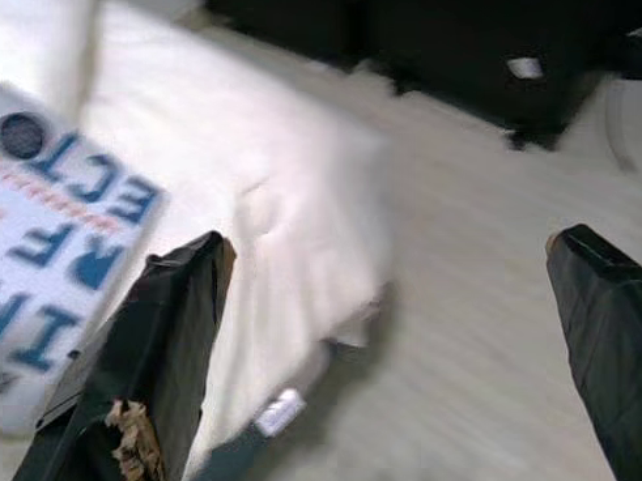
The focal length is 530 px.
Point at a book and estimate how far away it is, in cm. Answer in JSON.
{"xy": [33, 216], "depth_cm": 36.8}
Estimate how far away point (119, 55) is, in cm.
56.7
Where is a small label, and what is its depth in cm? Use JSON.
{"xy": [283, 411], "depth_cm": 45.0}
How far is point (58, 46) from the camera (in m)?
0.50
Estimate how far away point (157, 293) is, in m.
0.08
